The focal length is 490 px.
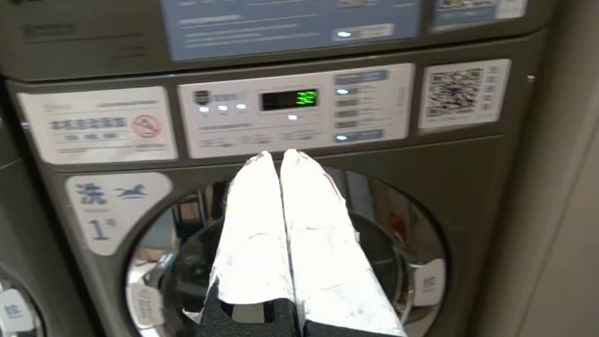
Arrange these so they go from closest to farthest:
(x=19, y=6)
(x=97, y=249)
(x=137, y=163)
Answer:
(x=19, y=6)
(x=137, y=163)
(x=97, y=249)

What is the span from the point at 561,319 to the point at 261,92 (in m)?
0.678

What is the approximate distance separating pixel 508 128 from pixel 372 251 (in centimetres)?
26.1

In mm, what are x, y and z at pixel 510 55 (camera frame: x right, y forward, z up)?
(250, 636, 136)

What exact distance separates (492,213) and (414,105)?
0.260m

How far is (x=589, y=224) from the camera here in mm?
786

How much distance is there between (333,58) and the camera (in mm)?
592

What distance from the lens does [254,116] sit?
2.025 feet

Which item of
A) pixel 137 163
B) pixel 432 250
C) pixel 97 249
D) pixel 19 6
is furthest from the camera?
pixel 432 250

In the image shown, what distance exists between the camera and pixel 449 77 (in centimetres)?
63.7

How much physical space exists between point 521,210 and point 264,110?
460mm

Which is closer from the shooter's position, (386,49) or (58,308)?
(386,49)

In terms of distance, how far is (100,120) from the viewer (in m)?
0.602

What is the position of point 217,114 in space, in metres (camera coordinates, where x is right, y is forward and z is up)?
(-0.104, 0.610, 0.067)

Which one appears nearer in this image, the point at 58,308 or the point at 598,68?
the point at 598,68

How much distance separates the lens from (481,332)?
98.4cm

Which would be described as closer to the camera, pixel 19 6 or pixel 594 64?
pixel 19 6

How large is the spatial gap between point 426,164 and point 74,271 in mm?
610

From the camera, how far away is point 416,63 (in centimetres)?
61.5

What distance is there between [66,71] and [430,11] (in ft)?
1.395

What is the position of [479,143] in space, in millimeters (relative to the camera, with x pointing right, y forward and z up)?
(239, 707, 33)

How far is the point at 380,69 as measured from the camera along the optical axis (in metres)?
0.608

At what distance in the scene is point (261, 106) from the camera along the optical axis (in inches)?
24.02
